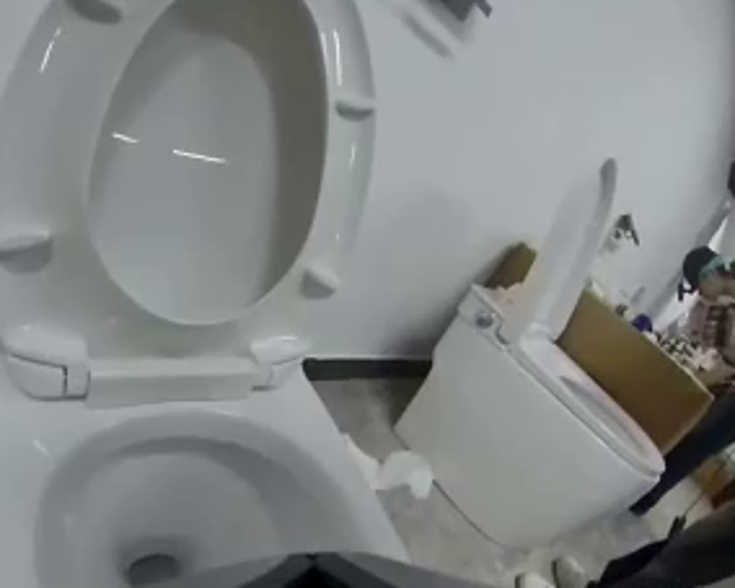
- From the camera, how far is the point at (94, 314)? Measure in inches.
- Approx. 10.8 inches
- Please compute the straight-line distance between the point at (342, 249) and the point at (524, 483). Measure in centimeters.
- Approx. 79.2 centimeters
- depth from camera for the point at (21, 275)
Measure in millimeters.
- Approx. 225 millimeters
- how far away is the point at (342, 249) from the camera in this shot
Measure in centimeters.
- Approx. 43.4 centimeters
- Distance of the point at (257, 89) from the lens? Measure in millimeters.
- Approx. 356 millimeters
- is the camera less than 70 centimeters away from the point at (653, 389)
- No
